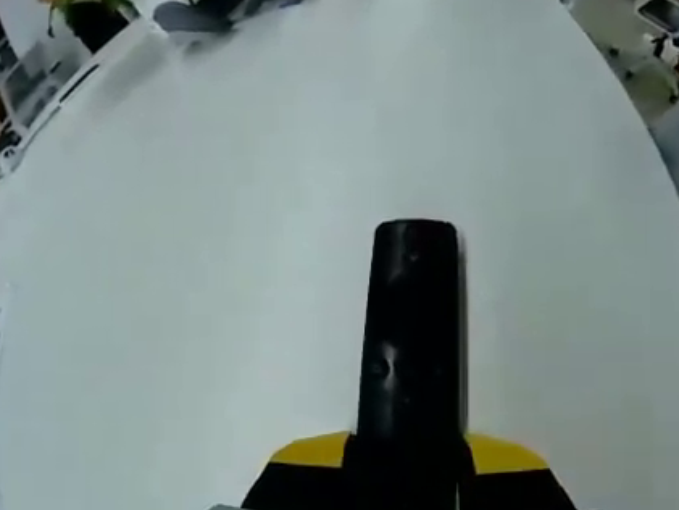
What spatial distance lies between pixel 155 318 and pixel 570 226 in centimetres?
23.5

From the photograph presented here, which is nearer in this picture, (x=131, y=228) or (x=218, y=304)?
(x=218, y=304)

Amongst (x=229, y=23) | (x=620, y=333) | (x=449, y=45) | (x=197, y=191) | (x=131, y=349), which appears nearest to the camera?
(x=620, y=333)

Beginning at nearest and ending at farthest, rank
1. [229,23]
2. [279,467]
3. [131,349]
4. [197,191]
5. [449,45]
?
[279,467]
[131,349]
[197,191]
[449,45]
[229,23]

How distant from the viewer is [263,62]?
29.3 centimetres

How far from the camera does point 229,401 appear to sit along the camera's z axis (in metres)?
0.145

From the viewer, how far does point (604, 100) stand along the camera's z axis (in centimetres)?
18.9

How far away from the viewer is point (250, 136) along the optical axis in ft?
0.761

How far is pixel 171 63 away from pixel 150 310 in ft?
1.187

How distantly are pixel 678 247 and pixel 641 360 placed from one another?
8.0 cm

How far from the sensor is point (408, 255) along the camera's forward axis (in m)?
0.128

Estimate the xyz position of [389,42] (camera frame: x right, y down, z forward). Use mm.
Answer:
(36, -195, 268)

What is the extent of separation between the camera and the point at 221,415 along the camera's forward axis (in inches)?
5.60

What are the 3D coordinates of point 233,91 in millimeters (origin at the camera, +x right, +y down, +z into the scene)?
(-103, -146, 276)

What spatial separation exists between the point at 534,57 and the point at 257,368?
1.037ft

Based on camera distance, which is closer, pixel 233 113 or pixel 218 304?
pixel 218 304

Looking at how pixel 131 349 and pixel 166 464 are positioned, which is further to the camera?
pixel 131 349

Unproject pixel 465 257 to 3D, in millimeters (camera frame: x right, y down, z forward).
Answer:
(59, 1, 153)

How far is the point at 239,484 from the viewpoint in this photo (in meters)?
0.125

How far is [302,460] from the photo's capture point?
8.5 centimetres

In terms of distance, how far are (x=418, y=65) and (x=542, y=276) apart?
19.7 cm

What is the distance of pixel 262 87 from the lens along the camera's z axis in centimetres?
26.6

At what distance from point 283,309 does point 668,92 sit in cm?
238.3
